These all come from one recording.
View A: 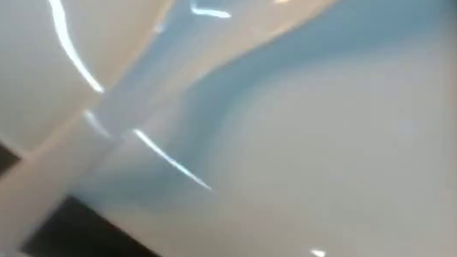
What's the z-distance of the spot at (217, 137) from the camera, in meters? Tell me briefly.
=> About 0.23 meters from the camera.
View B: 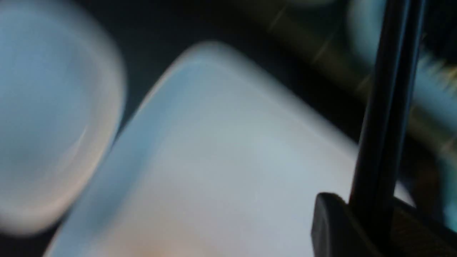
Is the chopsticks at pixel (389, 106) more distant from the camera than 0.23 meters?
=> No.
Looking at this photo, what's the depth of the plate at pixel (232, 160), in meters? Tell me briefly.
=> 0.26 meters or so.
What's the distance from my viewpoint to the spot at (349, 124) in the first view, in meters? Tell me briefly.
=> Somewhere near 0.23 meters.
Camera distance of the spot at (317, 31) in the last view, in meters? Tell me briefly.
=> Around 0.28 meters.
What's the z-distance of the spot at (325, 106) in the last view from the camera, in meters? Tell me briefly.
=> It's about 0.27 meters away.
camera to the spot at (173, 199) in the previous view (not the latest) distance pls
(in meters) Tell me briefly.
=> Roughly 0.23 meters from the viewpoint.
